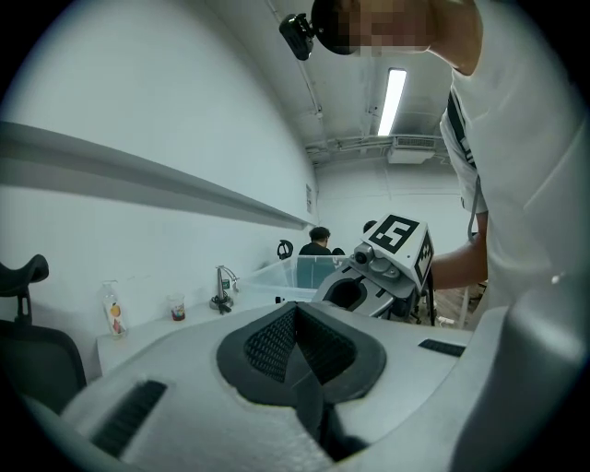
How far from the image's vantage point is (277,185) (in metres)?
1.46

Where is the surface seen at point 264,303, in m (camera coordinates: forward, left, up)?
(0.353, 0.083, -0.186)

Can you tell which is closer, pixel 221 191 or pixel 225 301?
pixel 225 301

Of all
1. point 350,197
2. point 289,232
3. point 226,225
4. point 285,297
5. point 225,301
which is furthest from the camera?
point 350,197

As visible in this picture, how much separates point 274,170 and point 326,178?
221.7 centimetres

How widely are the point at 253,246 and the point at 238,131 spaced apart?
99.2 cm

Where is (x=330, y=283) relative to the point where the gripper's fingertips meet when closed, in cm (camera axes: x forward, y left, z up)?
(8.9, -4.5, -1.9)

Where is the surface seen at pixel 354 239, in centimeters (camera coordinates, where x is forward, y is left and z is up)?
(302.2, -135.1, -8.8)

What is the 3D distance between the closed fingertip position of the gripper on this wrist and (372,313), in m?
0.08

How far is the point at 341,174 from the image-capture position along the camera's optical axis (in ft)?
10.26

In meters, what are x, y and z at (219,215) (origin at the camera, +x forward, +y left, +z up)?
(0.933, 0.539, 0.145)

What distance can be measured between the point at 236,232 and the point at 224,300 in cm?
53.6

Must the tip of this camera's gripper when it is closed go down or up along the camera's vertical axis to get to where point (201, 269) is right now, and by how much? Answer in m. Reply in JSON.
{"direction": "down", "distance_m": 0.163}

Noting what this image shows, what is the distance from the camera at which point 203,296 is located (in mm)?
762

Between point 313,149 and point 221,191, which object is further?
point 313,149

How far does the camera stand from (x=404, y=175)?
262.0 centimetres

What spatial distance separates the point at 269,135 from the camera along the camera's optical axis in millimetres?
1311

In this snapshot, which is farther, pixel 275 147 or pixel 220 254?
pixel 275 147

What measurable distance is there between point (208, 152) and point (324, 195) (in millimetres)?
2916

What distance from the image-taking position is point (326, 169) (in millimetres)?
3243

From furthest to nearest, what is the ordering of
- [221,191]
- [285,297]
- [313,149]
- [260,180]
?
[313,149] → [260,180] → [221,191] → [285,297]

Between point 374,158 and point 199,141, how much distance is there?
351.3 cm

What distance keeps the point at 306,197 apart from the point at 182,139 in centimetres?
217.8

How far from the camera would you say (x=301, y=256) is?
0.93m

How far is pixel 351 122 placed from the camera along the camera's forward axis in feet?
6.71

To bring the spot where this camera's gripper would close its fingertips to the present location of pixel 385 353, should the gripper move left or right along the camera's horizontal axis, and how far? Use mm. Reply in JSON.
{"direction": "right", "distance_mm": 34}

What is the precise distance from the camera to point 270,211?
62.26 inches
